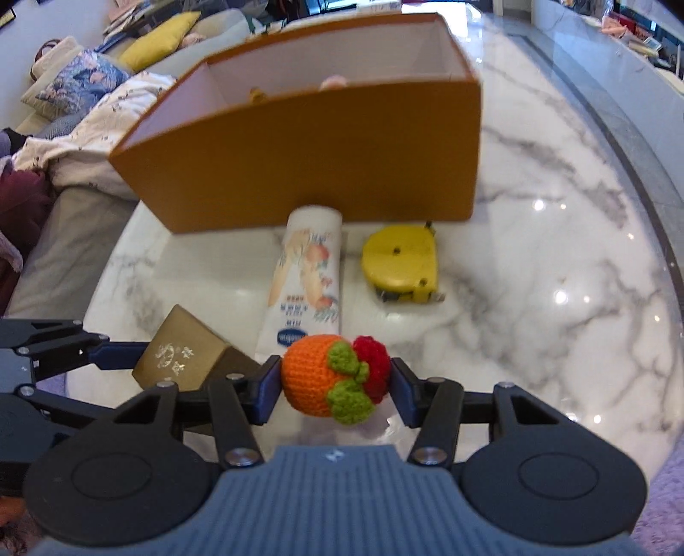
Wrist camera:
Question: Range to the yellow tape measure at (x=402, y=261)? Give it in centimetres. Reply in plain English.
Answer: I'd estimate 20.0 centimeters.

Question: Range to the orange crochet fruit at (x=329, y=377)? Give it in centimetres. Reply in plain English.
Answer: I'd estimate 11.8 centimeters.

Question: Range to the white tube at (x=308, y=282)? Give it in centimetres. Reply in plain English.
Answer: I'd estimate 20.8 centimeters.

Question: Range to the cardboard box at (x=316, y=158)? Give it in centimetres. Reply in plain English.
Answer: I'd estimate 19.7 centimeters.

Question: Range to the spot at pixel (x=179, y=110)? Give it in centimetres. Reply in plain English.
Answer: I'd estimate 29.2 centimeters.

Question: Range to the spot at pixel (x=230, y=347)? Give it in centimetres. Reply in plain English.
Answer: I'd estimate 15.7 centimeters.

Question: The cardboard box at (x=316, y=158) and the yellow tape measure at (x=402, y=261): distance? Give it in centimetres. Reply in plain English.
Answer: About 8.7 centimeters.

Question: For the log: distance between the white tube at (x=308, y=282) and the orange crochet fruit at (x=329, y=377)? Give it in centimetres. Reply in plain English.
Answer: I get 9.9 centimeters.

